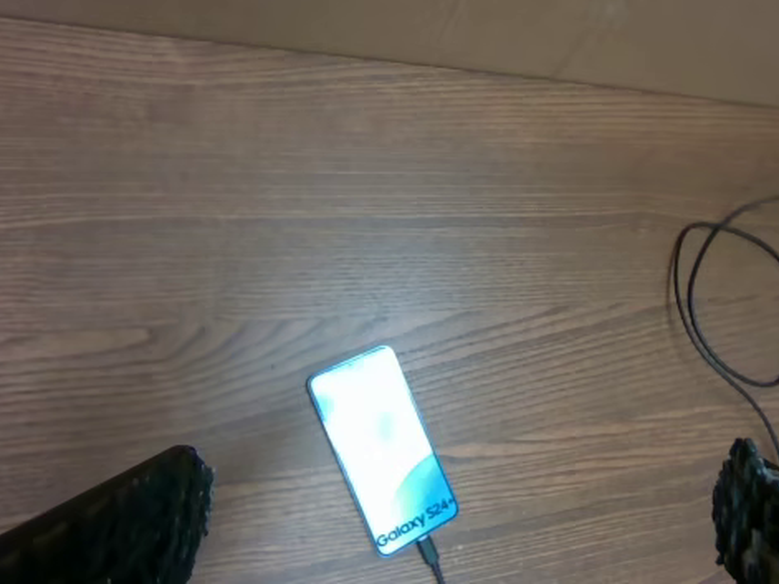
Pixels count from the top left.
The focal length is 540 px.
From the fingertips, the distance to the phone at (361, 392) comes to 0.37 m.
